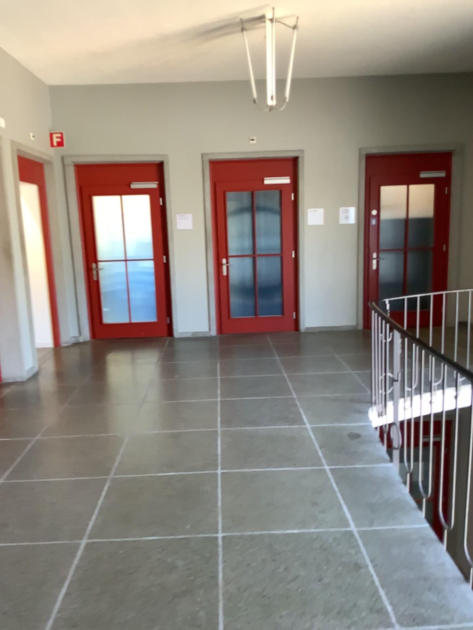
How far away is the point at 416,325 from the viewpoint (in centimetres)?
459

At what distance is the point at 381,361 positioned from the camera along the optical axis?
3484 mm

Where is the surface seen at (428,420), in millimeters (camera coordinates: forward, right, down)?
(2695, 1005, 587)

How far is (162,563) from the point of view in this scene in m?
2.41

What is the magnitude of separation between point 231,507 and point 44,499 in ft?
3.59

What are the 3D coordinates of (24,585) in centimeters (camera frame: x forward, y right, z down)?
(228, -93, 122)

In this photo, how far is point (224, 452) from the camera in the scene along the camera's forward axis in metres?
3.57

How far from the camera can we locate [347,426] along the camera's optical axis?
3.92 meters

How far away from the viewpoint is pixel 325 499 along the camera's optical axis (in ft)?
9.59

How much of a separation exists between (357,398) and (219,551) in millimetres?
2335

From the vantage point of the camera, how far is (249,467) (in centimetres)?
334

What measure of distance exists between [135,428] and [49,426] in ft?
2.31

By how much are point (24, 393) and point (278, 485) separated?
287 cm

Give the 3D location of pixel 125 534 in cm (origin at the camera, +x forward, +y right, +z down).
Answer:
(265, -56, 116)

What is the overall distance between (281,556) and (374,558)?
43 centimetres

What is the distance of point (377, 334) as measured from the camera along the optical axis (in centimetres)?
361

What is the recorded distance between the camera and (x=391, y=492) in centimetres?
297
